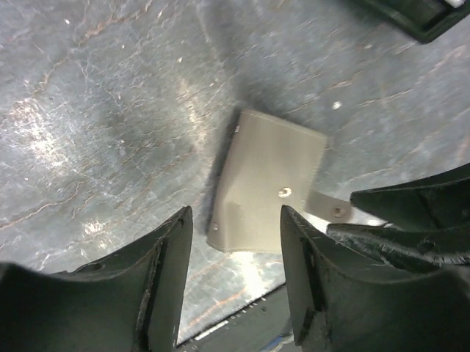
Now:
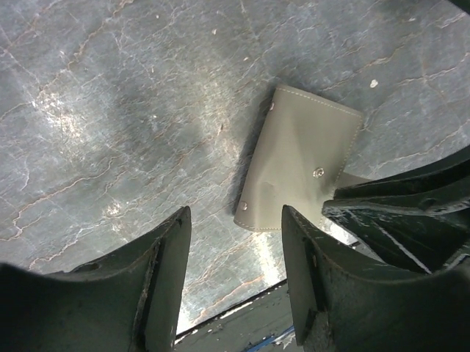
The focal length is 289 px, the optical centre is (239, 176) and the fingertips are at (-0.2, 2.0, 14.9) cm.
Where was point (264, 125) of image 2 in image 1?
[230, 147]
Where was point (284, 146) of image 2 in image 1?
[251, 166]
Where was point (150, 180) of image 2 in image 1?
[119, 203]
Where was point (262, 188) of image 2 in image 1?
[231, 209]
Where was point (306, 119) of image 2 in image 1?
[272, 140]
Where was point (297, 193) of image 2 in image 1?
[265, 212]
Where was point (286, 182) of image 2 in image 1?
[254, 202]
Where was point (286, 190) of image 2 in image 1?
[255, 210]
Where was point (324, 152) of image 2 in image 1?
[291, 171]
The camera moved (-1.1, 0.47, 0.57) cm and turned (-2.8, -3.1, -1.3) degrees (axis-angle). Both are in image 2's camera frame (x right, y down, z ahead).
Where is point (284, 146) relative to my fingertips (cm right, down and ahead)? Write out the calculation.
In image 1: (251, 166)
Lens distortion: small
Corrected for the turn = (251, 166) rotated by (2.8, 3.1, 1.3) degrees = (267, 152)
Shift in x = 267 - 284 = -17 px
Pixels from centre = 267 - 239 = 28 px
Depth = (focal length * move right - pixels from centre * move ahead) / shift = (289 * (-1.1) - 28 * 0.57) / (-17) = (-317.9 - 15.96) / (-17) = -333.86 / (-17) = 19.6 cm
Right of the camera = (x - centre x) * depth / focal length = (284 - 239) * 19.6 / 289 = 3.1 cm
Down from the camera = (y - centre y) * depth / focal length = (146 - 176) * 19.6 / 289 = -2.0 cm
Offset = (right, down, depth) - fingertips = (3.1, -2.0, 19.6) - (-0.2, 2.0, 14.9) = (3.3, -4.0, 4.7) cm
Between the fingers? no
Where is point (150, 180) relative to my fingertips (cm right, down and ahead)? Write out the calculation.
In image 1: (119, 203)
Lens distortion: small
Corrected for the turn = (119, 203) rotated by (2.8, 3.1, 1.3) degrees = (137, 186)
Shift in x = 137 - 150 = -13 px
Pixels from centre = 137 - 239 = -102 px
Depth = (focal length * move right - pixels from centre * move ahead) / shift = (289 * (-1.1) - (-102) * 0.57) / (-13) = (-317.9 - (-58.14)) / (-13) = -259.76 / (-13) = 20.0 cm
Right of the camera = (x - centre x) * depth / focal length = (150 - 239) * 20.0 / 289 = -6.2 cm
Down from the camera = (y - centre y) * depth / focal length = (180 - 176) * 20.0 / 289 = 0.3 cm
Offset = (right, down, depth) - fingertips = (-6.2, 0.3, 20.0) - (-0.2, 2.0, 14.9) = (-6.0, -1.7, 5.1) cm
Between the fingers? no
